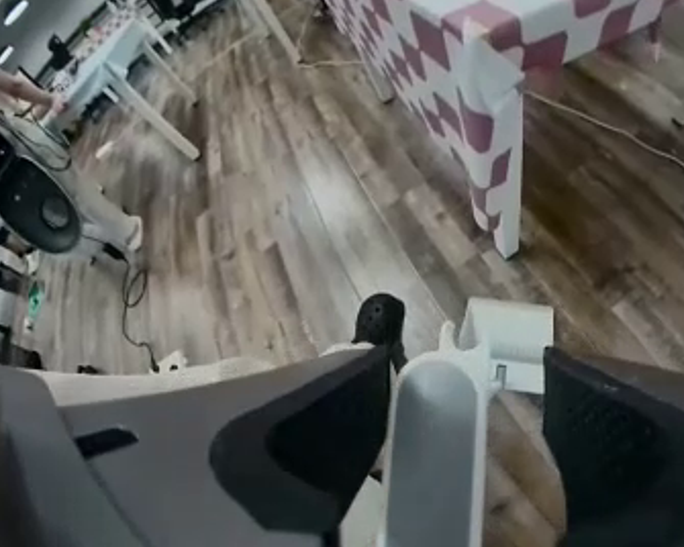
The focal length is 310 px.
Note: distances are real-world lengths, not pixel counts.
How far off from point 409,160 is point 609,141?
2.487 ft

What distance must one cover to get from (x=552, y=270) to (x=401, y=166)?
2.171 feet

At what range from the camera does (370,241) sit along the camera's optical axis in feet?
3.490

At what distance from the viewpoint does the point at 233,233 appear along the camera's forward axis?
140.3 cm

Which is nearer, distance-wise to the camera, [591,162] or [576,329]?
[576,329]

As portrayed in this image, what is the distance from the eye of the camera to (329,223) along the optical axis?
1.171 m

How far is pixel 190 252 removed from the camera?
151.4cm

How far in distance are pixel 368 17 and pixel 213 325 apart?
3.925 ft

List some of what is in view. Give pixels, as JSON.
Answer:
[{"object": "white handle", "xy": [433, 529]}]

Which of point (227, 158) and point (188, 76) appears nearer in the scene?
point (227, 158)

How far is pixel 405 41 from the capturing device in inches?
14.75

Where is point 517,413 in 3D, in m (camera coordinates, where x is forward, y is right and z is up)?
(0.705, 0.418, -0.387)

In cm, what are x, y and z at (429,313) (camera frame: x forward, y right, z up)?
(89.7, 24.9, -12.2)

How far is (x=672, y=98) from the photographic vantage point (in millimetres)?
595

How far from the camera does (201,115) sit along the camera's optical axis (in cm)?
200.8

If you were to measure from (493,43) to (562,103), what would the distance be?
1.033 metres

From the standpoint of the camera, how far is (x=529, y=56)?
21.6 cm

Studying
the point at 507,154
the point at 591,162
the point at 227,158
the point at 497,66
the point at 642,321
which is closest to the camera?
the point at 497,66
